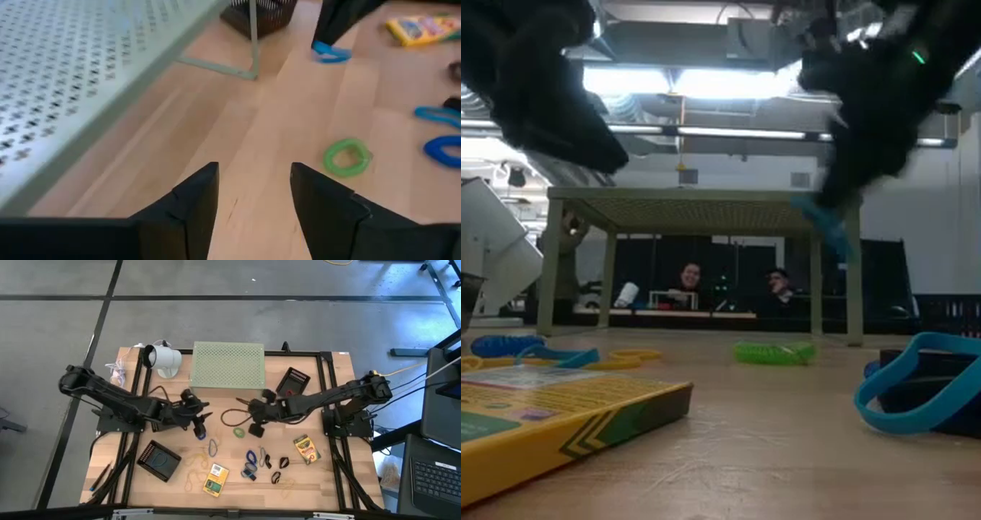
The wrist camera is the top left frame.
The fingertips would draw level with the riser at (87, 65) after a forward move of 7.3 cm.
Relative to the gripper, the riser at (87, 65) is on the left.
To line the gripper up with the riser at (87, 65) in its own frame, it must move 4.4 cm up.
